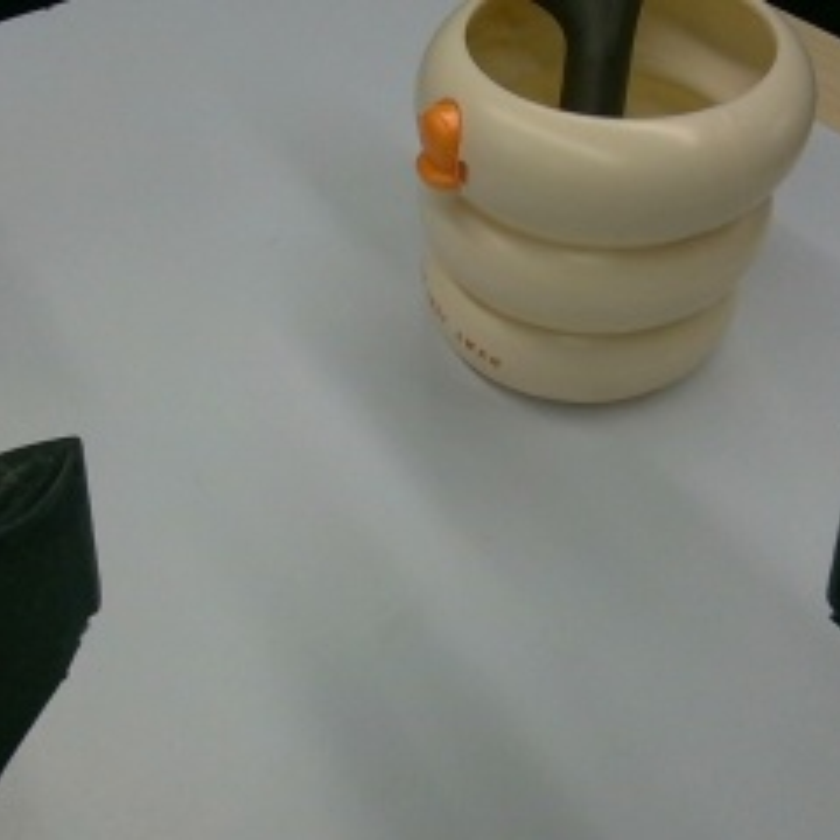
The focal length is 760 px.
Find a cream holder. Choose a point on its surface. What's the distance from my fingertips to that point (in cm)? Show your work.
Where the fingertips would meet: at (457, 463), depth ≈ 11.2 cm
Cream holder: at (596, 218), depth ≈ 18.1 cm
Ahead = object depth - fingertip depth = 18.1 - 11.2 = 6.9 cm
Right of the fingertips ≈ 3.9 cm
Down from the fingertips ≈ -5.4 cm
Total distance = sqrt(ahead^2 + right^2 + down^2) = sqrt(6.9^2 + 3.9^2 + (-5.4)^2) = 9.6 cm
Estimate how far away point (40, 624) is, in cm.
7.3
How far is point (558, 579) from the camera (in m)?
0.213
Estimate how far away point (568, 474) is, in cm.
23.3
